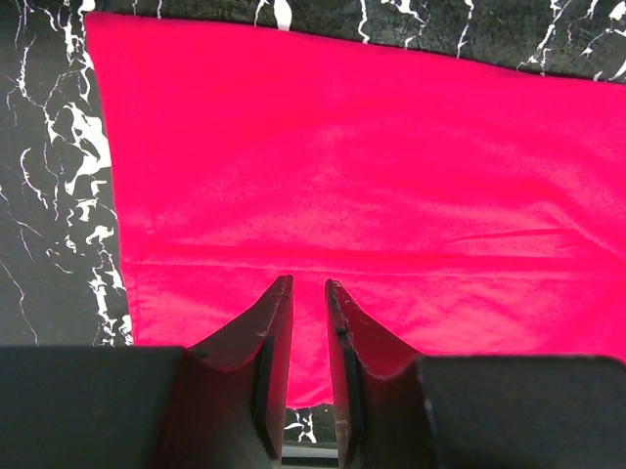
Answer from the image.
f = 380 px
Does reaching the red fabric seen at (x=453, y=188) mean moving the hand left or right? Format: JSON
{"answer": "right"}

how far forward must the claw go to be level with the red fabric
(Unit: inches) No need to be exact. Format: JSON
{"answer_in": 4}

